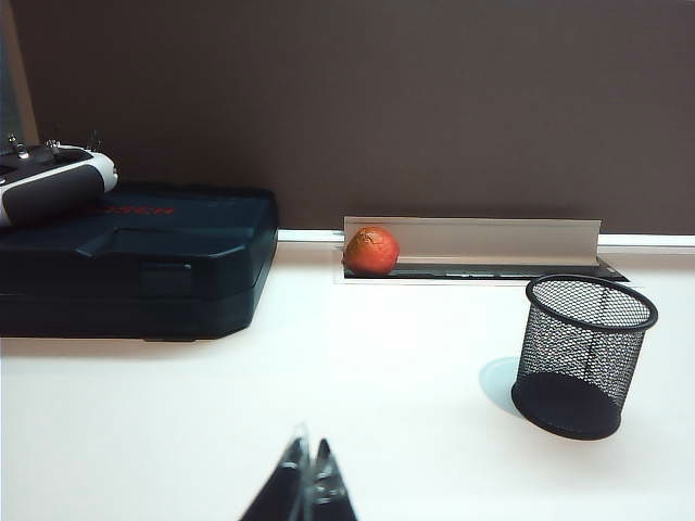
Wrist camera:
[INFO] jaw tip to the dark blue-black tool case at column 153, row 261 distance: 0.394 metres
